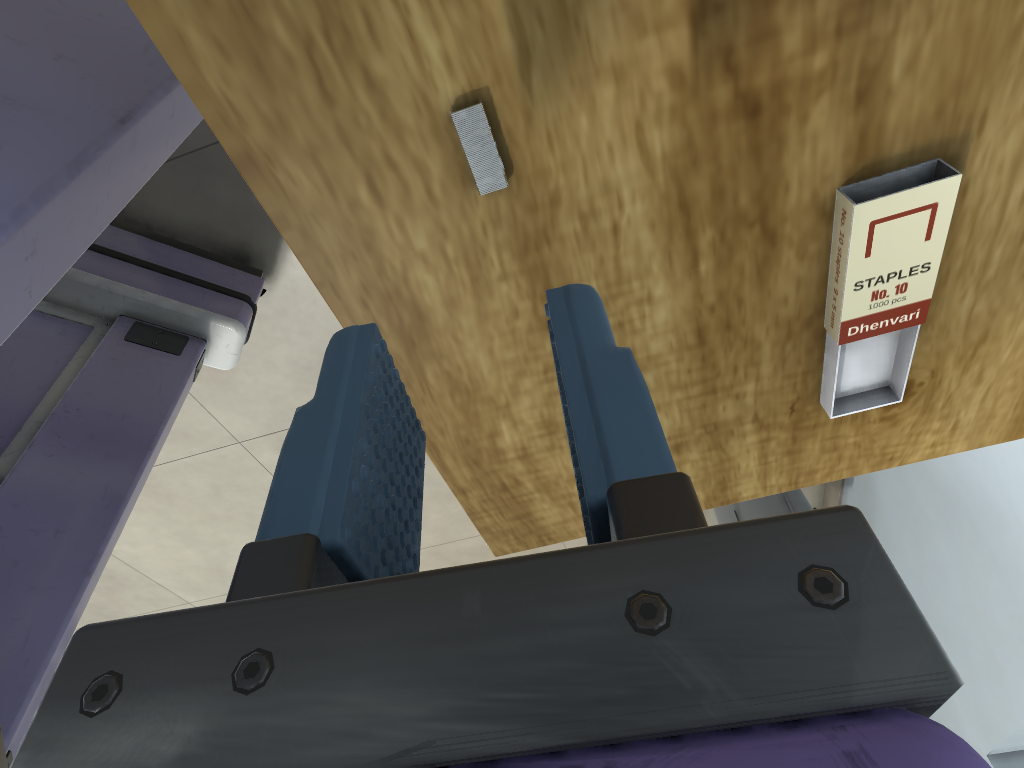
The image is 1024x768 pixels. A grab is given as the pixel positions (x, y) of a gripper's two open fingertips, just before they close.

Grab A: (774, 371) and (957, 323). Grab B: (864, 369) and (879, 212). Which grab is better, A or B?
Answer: A

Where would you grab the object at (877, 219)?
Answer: [[796, 324], [947, 283]]

